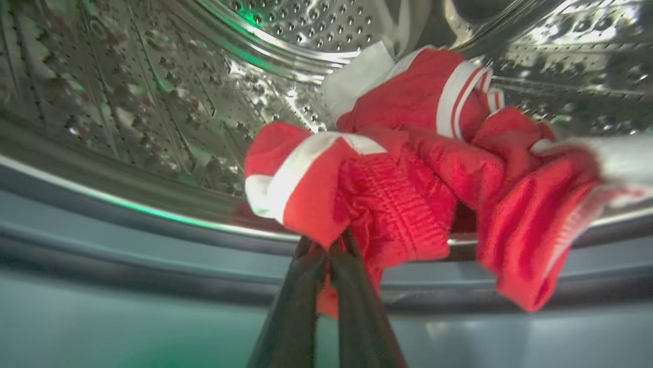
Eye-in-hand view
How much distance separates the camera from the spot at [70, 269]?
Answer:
About 0.097 m.
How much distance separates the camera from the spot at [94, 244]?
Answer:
About 0.106 m.
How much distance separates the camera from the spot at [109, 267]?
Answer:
About 0.106 m.
